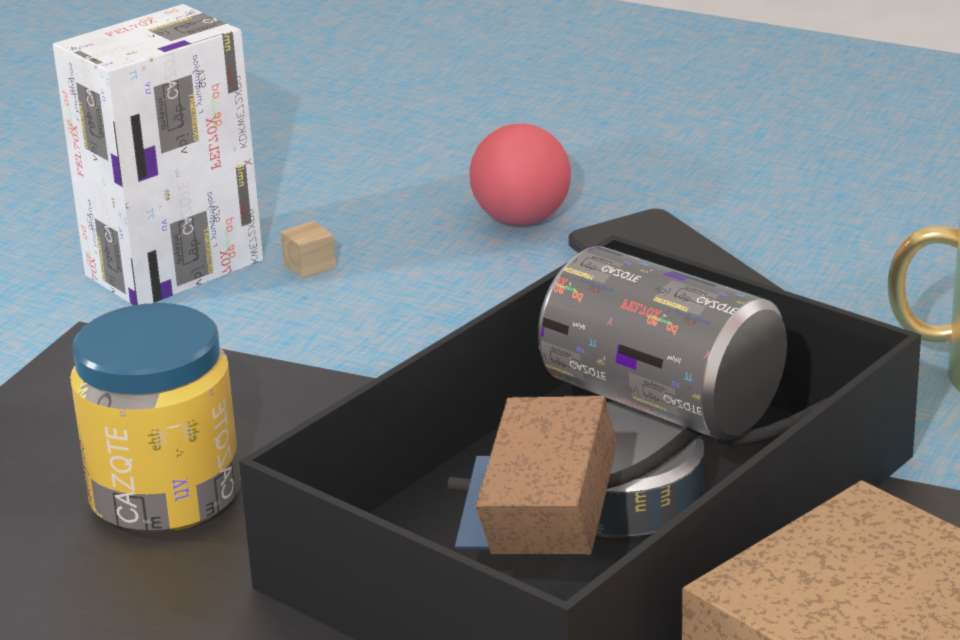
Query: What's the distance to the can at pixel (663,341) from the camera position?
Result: 1.07 m.
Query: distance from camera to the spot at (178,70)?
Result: 1.30 m.
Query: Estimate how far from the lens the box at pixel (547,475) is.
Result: 1.00 m.
